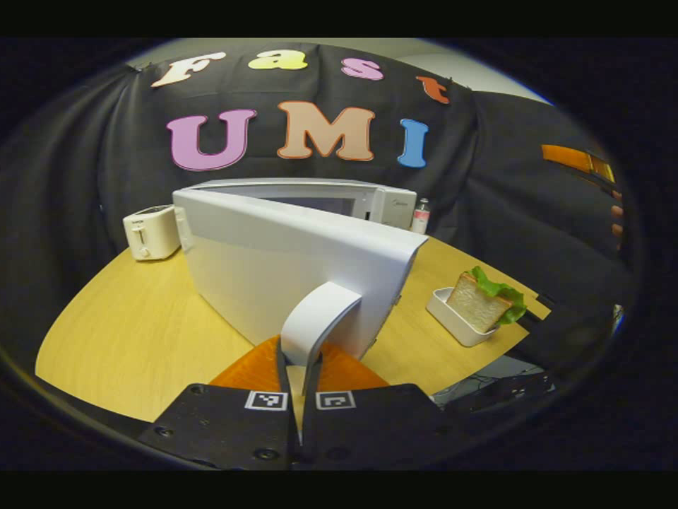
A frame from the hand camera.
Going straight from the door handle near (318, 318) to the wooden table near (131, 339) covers 0.329 m.
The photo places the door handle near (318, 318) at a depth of 0.109 m.
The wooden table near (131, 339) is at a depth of 0.204 m.
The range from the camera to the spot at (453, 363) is 0.255 m.
